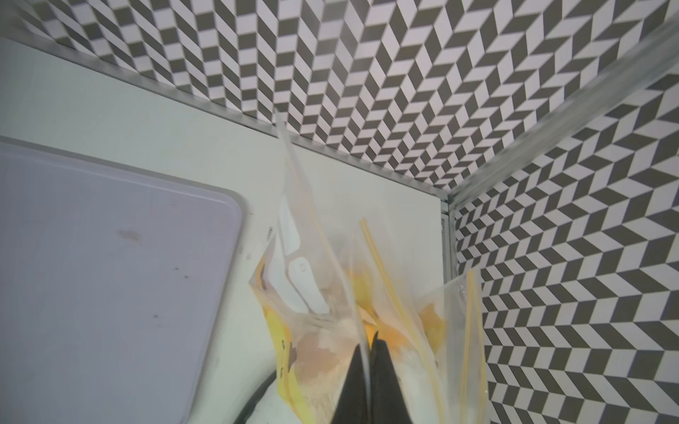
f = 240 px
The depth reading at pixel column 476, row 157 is 0.441 m.
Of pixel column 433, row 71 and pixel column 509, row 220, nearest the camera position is pixel column 433, row 71.
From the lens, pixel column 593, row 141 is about 0.309 m away.
